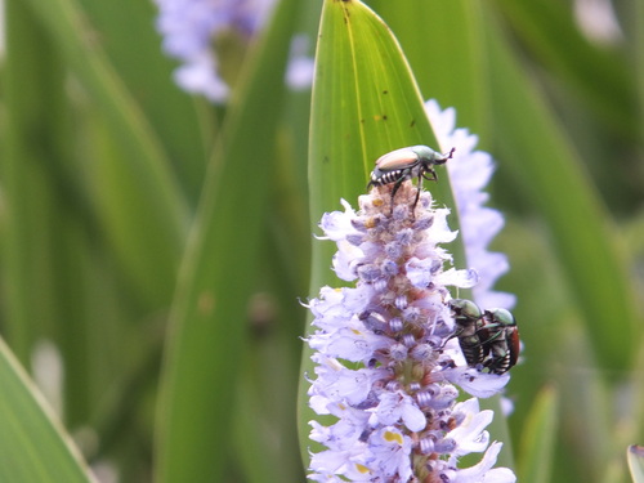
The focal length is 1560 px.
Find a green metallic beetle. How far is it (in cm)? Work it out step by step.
Position in the image: (407, 168)
Endpoints: (369, 182), (452, 153)
Size in the image = √((452 − 369)² + (182 − 153)²) = 88 px
Actual size ≈ 1.2 cm
Depth = focal length × actual size / size in the image = 1560 × 1.2 / 88 = 21.3 cm
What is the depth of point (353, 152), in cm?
25.3
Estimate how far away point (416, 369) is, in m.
0.21
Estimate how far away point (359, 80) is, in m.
0.25
